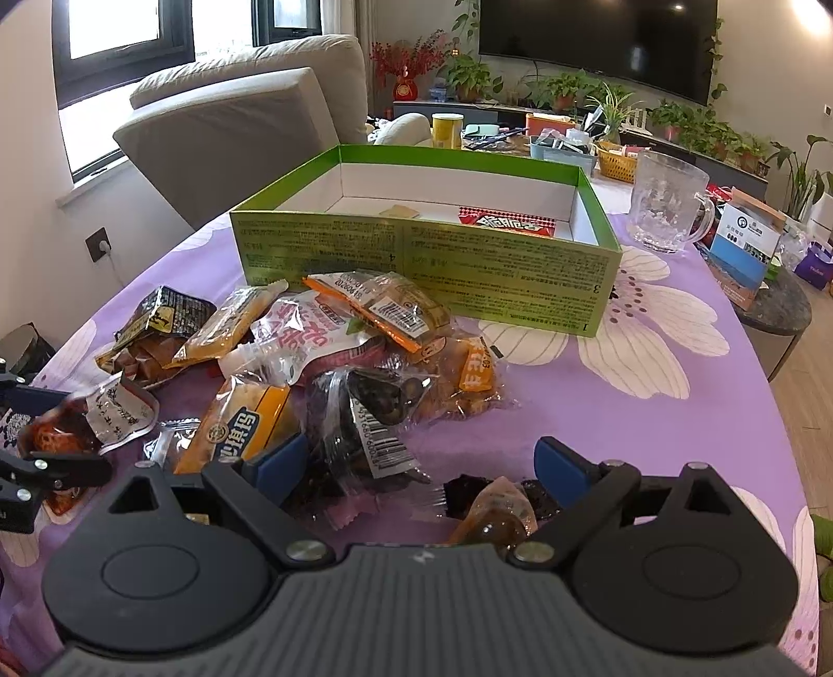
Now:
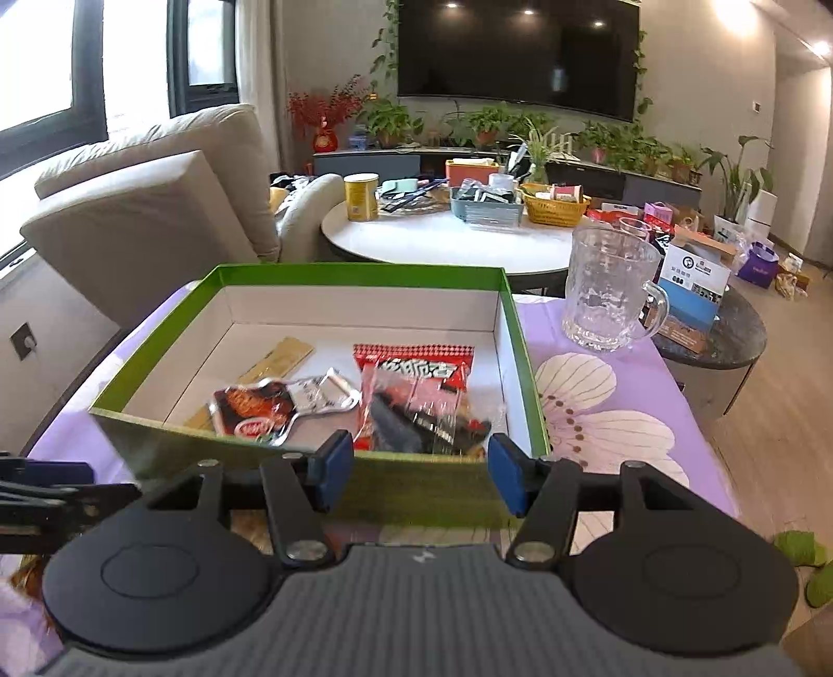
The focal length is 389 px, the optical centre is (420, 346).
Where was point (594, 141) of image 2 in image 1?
[668, 119]
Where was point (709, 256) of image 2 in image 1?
[762, 219]
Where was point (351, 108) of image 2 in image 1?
[432, 61]
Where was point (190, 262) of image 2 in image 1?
[287, 167]
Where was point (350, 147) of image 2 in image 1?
[430, 98]
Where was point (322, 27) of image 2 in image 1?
out of view
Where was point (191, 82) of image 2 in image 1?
[276, 24]
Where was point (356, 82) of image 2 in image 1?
[438, 37]
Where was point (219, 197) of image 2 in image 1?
[323, 110]
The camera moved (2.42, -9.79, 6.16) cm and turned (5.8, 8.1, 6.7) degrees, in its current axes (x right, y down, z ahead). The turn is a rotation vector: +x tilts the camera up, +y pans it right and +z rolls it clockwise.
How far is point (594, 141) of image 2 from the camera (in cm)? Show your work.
In image 1: (668, 119)
Lens distortion: too large to triangulate
Depth by eye ≈ 212.6 cm
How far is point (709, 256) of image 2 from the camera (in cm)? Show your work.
In image 1: (762, 219)
Lens distortion: too large to triangulate
Depth by eye ≈ 56.0 cm
